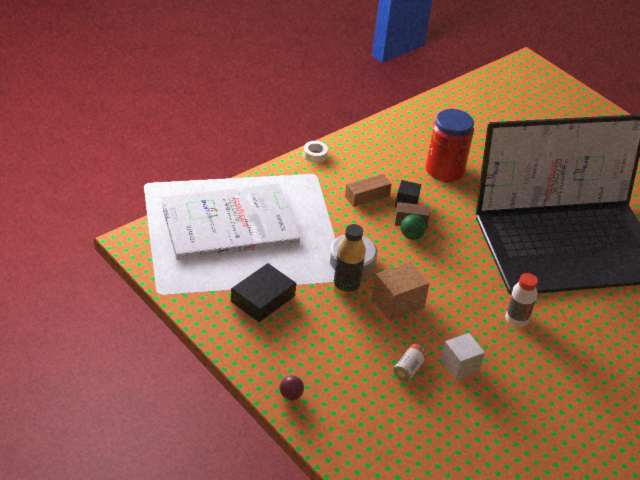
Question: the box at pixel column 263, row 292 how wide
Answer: 0.3 feet.

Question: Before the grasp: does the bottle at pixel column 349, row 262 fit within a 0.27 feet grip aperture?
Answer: Yes.

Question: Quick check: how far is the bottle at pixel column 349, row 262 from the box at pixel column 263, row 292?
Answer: 0.5 feet.

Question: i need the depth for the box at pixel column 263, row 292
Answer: 6.4 feet.

